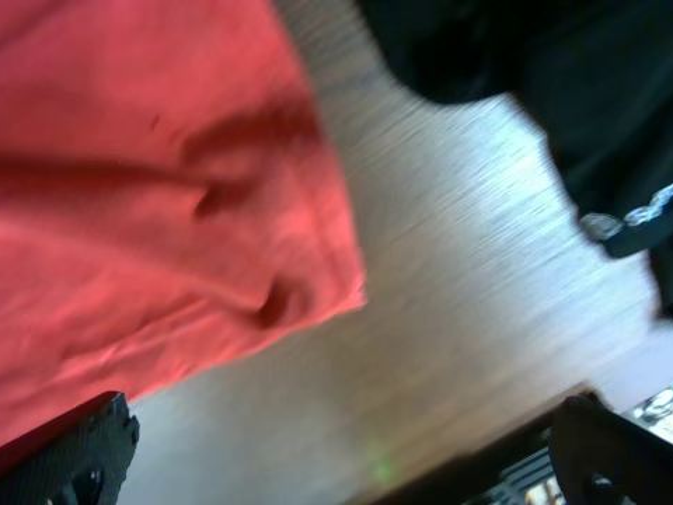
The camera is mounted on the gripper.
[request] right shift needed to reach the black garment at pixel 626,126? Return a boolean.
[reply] True
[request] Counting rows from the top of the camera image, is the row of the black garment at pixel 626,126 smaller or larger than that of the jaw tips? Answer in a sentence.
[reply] The row number is smaller for the black garment at pixel 626,126.
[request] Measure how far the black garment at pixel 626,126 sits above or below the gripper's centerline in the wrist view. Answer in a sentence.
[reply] Move 0.039 m up.
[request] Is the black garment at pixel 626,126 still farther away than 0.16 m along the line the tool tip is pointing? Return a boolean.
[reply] False
